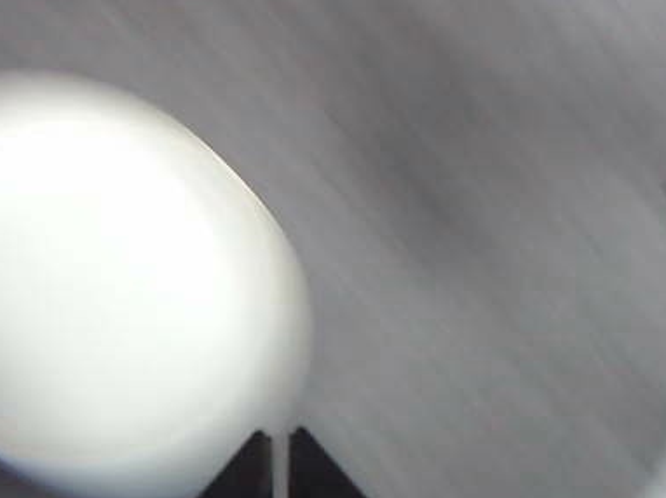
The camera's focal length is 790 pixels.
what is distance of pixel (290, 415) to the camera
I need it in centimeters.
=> 42 cm
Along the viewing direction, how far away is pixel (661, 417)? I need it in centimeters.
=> 50 cm
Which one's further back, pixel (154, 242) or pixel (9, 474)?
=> pixel (154, 242)
